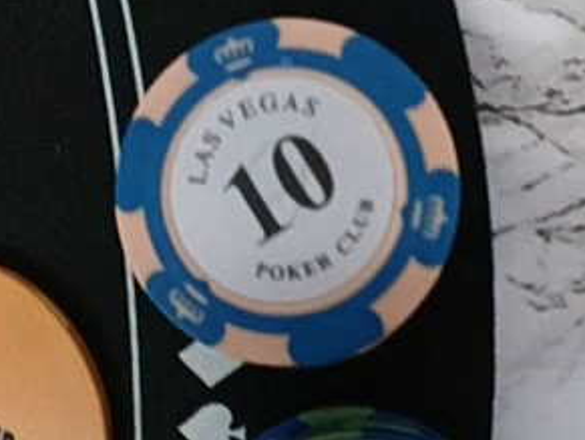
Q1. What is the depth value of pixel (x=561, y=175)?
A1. 93 mm.

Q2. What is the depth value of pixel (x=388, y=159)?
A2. 77 mm.

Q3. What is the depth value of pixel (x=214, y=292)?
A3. 78 mm.

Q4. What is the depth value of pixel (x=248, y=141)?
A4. 78 mm.

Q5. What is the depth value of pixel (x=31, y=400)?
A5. 95 mm.

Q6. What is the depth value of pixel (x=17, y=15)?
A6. 100 mm.

